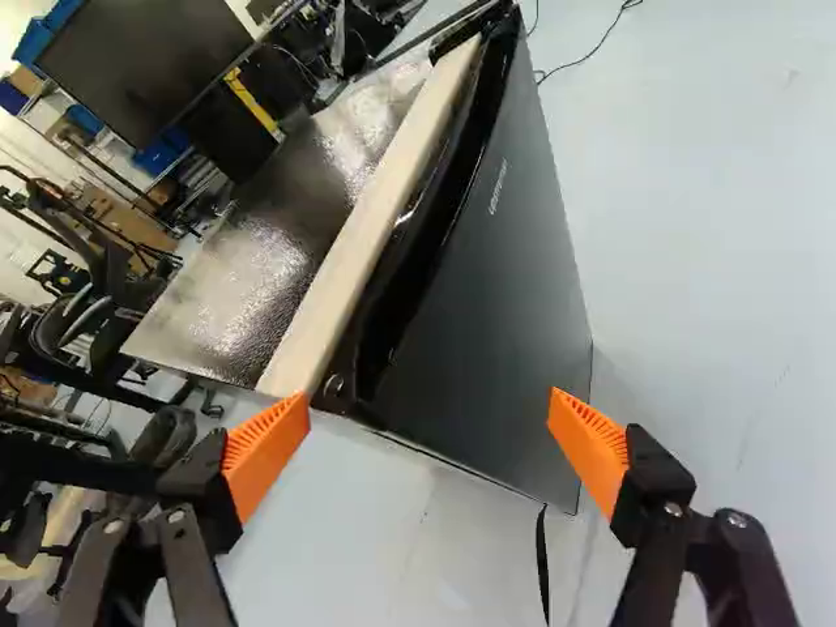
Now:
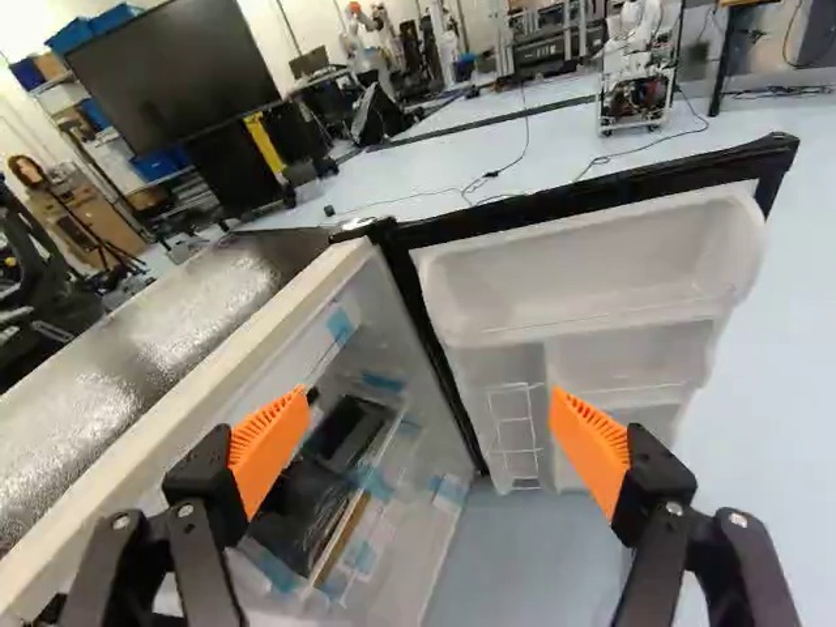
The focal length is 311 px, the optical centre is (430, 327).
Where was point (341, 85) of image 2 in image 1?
[306, 16]
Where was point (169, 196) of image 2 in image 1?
[178, 187]
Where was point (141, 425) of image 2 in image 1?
[347, 232]
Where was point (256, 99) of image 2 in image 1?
[227, 56]
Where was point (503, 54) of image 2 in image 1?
out of view
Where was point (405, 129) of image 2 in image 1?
[389, 43]
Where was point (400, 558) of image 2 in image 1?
hidden
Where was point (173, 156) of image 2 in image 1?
[170, 141]
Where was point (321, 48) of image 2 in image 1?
out of view
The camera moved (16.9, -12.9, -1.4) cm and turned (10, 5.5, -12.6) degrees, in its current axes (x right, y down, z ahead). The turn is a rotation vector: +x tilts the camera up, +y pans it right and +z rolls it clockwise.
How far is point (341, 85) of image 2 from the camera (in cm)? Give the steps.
In image 1: (306, 16)
Lens distortion: too large to triangulate
Depth by eye ≈ 549.9 cm
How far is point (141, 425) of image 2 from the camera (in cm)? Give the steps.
In image 1: (347, 232)
Lens distortion: small
Corrected for the turn = (347, 232) rotated by (-10, -5.5, 12.6) degrees = (335, 268)
Shift in x = 335 - 141 = 194 px
Pixels from centre = 335 - 430 = -95 px
Depth = (focal length × move right - pixels from centre × move ahead) / shift = (311 × 16.9 - (-95) × (-1.4)) / 194 = (5255.9 - 133) / 194 = 5122.9 / 194 = 26.4 cm
